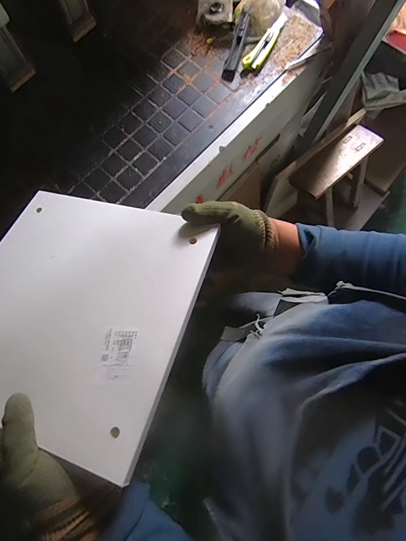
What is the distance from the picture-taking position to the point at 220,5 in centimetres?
70.2

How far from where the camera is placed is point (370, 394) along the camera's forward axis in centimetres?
19.6

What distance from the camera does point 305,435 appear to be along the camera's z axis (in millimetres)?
217

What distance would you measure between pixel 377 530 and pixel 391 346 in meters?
0.104

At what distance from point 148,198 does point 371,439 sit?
574 mm

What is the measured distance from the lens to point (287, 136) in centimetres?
104.7

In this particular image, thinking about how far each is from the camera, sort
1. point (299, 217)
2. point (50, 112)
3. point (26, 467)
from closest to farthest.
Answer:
point (26, 467) → point (50, 112) → point (299, 217)

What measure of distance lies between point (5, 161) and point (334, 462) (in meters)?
0.801

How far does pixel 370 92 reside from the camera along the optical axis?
112.1 centimetres

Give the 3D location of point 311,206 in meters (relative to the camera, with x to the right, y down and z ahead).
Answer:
(0.406, -0.239, 1.089)

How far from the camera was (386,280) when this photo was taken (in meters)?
0.350

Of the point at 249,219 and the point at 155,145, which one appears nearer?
the point at 249,219

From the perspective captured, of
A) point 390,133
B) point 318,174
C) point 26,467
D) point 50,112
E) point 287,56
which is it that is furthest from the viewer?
point 390,133

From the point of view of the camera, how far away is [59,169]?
0.658 metres

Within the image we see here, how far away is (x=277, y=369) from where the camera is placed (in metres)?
0.286

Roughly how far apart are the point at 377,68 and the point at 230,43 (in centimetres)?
61.9

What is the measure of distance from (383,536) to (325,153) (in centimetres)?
106.1

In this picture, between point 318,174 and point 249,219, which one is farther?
point 318,174

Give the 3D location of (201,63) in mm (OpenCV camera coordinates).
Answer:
(-4, -512, 724)

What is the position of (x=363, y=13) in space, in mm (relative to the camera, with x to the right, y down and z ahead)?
(343, -550, 626)

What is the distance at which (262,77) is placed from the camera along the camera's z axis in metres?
0.711

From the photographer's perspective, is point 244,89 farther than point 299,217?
No

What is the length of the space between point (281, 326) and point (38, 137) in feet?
2.174
